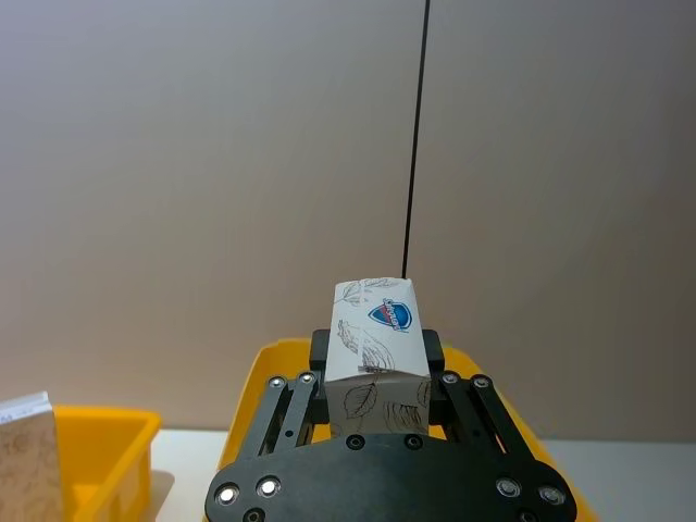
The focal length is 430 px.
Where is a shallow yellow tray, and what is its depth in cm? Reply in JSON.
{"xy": [286, 358], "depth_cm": 42.3}
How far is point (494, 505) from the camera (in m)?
0.102
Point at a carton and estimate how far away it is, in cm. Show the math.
Pixel: (377, 374)
Opposite edges: (326, 358), (425, 354)
Span in pixels = sqrt((425 - 326)**2 + (358 - 354)**2) = 99 px
Physical span ~ 3.5 cm
Distance from the camera = focal length * physical span / span in pixels = 430 * 3.5 / 99 = 15.2 cm
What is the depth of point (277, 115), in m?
0.399
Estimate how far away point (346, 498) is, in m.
0.106
